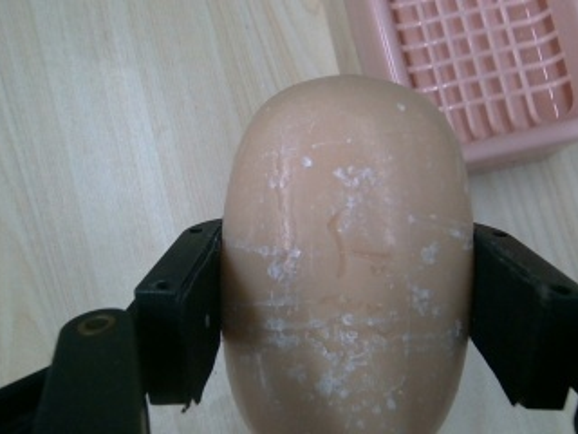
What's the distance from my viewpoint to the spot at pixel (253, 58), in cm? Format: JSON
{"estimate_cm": 18.5}
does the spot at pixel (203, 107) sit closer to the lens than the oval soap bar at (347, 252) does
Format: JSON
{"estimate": false}
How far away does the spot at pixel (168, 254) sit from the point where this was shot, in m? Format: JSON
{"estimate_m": 0.079}
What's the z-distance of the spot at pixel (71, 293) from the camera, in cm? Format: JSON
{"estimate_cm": 18.1}
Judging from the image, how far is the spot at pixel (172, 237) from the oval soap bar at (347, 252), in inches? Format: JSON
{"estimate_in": 5.0}
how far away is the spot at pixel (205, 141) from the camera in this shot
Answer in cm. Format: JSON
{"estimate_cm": 18.3}
